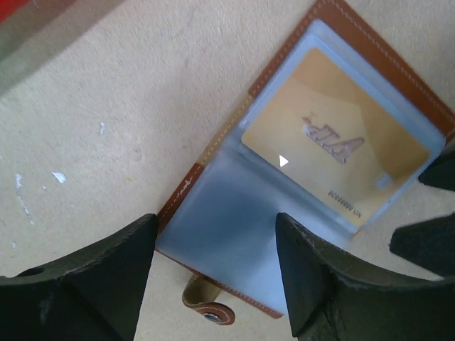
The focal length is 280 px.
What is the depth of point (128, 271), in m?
0.102
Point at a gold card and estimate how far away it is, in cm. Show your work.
Position in the image: (321, 129)
Opposite edges: (300, 185), (373, 99)
Size in the image = sqrt((373 - 300)**2 + (185 - 99)**2) = 113 px
Physical size ~ 5.4 cm
Depth = focal length * physical size / size in the image = 280 * 5.4 / 113 = 13.4 cm
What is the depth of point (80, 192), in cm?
15.1
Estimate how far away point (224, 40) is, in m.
0.130
